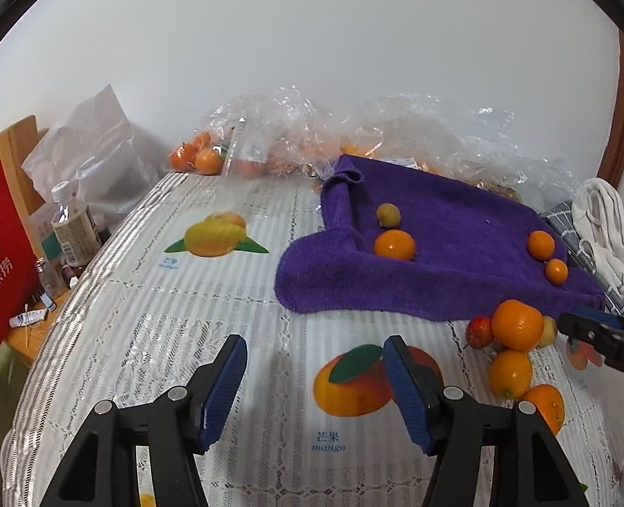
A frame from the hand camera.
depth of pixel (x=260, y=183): 12.2 inches
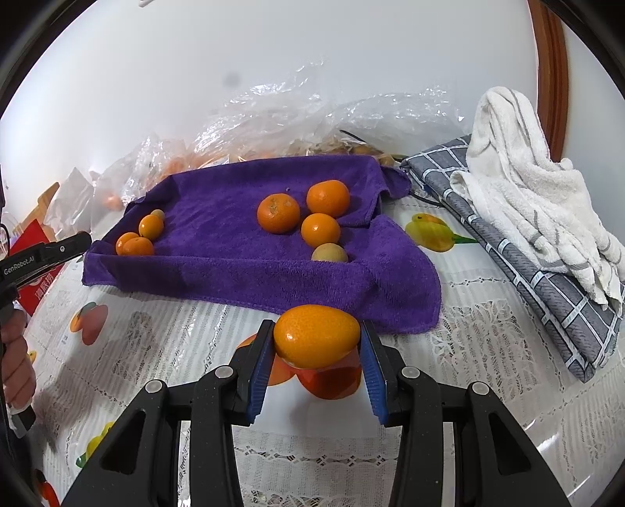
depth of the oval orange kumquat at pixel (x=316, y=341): 4.0 inches
